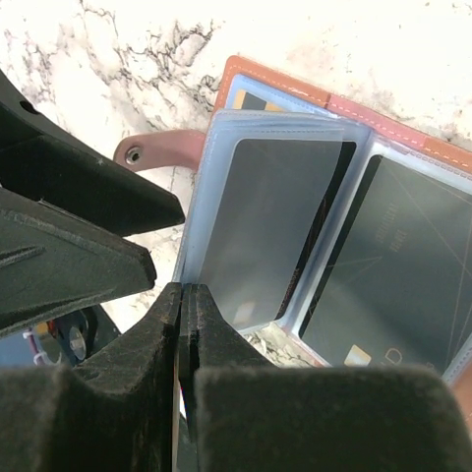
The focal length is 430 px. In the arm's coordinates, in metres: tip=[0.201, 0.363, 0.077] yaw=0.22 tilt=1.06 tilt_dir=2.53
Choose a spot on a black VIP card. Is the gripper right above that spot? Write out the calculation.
Black VIP card: at (433, 246)
Where the gripper would land: (229, 280)
Offset right in the picture ≈ 0.057 m
Offset up in the picture ≈ 0.016 m
Picture right, in the arm's axes = (cos(yaw), sin(yaw)) = (cos(0.22), sin(0.22)) = (0.976, 0.218)
Picture up, in the arm's axes = (-sin(yaw), cos(yaw)) = (-0.218, 0.976)
Move = offset right · picture right + offset up · picture up = 0.057 · (0.976, 0.218) + 0.016 · (-0.218, 0.976) = (0.052, 0.028) m
New position = tip + move = (0.201, 0.363) + (0.052, 0.028) = (0.253, 0.391) m
Length of the move = √(0.052² + 0.028²) = 0.059 m
Lined up (within 0.02 m)? 0.059 ≥ 0.02, so no
